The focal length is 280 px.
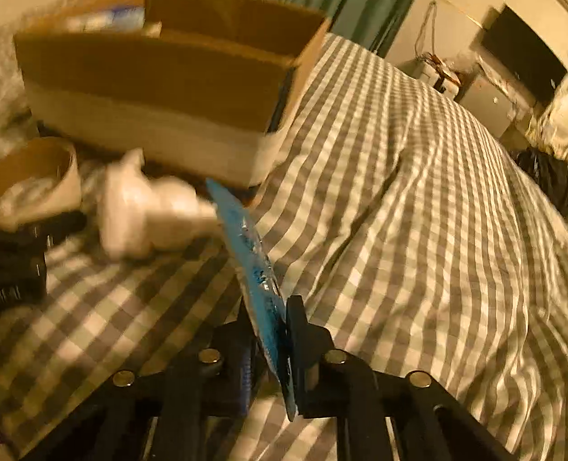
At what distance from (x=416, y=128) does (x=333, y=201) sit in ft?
0.661

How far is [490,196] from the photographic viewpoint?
0.928 ft

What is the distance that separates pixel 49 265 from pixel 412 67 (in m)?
2.236

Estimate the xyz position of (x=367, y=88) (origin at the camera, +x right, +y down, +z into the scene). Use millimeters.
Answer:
(124, -206, 357)

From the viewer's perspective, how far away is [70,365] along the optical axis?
8.8 cm

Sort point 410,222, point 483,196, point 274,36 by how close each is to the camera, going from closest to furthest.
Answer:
1. point 410,222
2. point 274,36
3. point 483,196

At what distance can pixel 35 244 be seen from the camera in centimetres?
8.9

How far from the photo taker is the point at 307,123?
0.892ft

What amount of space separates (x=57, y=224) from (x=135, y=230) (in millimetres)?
47

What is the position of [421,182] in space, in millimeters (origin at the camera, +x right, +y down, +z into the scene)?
(138, -47, 252)

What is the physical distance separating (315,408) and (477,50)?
2.310m

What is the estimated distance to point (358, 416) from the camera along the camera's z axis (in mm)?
55

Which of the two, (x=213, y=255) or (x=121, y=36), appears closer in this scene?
(x=121, y=36)

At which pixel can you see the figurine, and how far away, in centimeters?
(140,211), 12.1 centimeters

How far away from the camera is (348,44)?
43.6cm

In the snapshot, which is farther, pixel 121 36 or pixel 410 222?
pixel 410 222

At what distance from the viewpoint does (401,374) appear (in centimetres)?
12.9

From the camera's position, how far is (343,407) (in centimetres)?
6.6

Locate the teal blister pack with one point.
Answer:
(252, 261)
